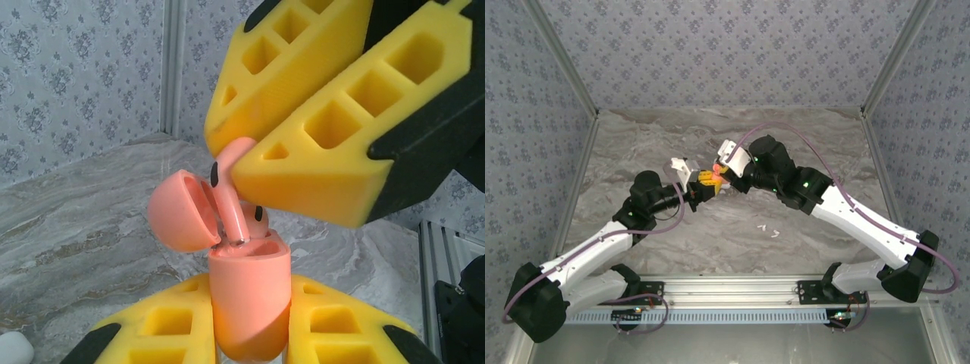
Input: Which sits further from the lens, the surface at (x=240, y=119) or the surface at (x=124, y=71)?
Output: the surface at (x=124, y=71)
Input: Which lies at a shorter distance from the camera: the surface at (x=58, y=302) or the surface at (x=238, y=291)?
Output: the surface at (x=238, y=291)
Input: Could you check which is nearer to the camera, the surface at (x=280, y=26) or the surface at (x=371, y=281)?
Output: the surface at (x=280, y=26)
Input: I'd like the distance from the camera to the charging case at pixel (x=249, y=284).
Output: 6.7 cm
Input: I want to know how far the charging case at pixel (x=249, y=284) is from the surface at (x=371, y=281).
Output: 48.9 cm
